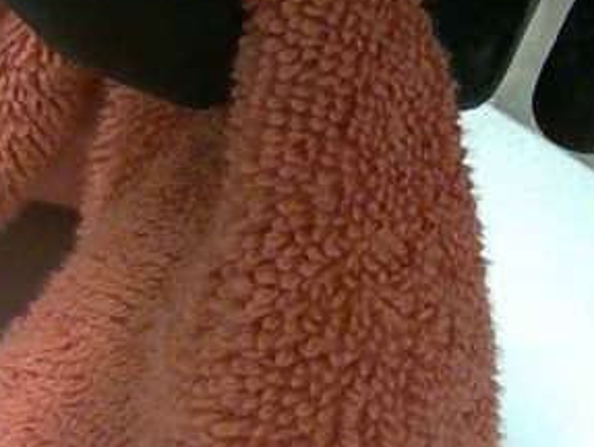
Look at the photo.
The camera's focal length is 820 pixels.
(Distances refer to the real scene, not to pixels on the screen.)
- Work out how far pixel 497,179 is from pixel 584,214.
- 6.9 cm
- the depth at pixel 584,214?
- 58.9 cm
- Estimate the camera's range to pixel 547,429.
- 42.6 cm
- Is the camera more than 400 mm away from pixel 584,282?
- Yes
